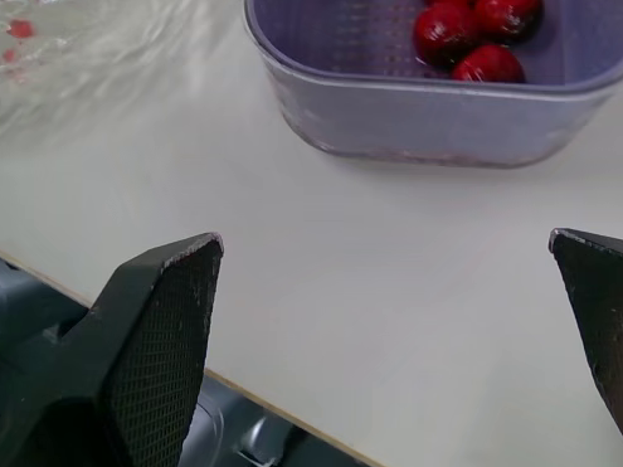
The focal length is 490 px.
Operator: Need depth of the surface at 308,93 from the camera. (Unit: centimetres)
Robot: around 17.1cm
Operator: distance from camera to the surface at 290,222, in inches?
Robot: around 8.9in
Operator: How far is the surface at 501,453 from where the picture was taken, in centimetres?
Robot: around 18.9cm
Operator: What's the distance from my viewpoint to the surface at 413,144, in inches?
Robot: around 7.8in
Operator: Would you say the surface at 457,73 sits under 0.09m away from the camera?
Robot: no
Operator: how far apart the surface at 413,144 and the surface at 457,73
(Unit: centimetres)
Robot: around 4.5cm
